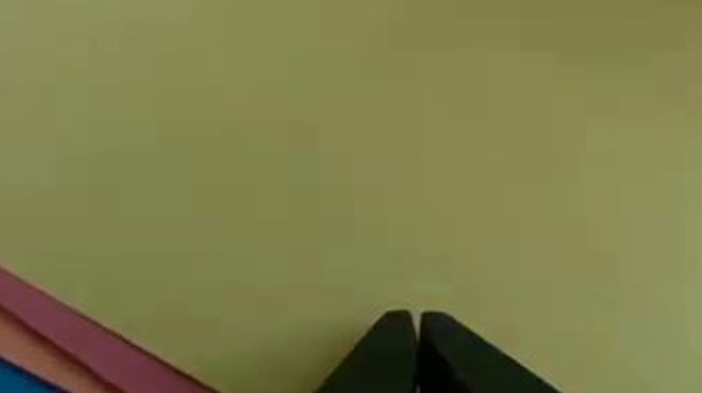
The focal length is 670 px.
**Determine how far the end effector tips are from the yellow sheet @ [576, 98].
A. 1.4 centimetres
B. 11.7 centimetres
C. 5.7 centimetres
D. 2.8 centimetres**
C.

